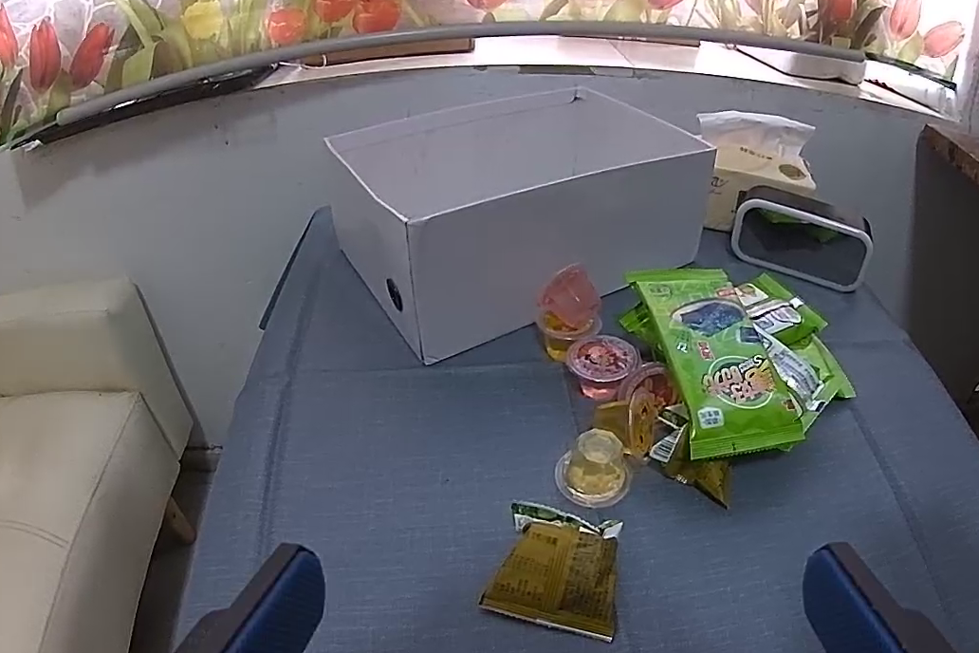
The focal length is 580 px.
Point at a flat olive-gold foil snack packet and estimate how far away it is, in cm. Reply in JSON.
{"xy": [555, 572], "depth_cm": 29.1}
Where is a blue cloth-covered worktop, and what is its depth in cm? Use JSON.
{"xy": [408, 463], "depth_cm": 35.8}
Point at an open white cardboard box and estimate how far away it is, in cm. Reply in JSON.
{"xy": [517, 226], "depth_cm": 39.6}
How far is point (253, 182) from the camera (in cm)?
66.9
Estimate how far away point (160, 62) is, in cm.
48.5
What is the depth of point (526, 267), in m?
0.424
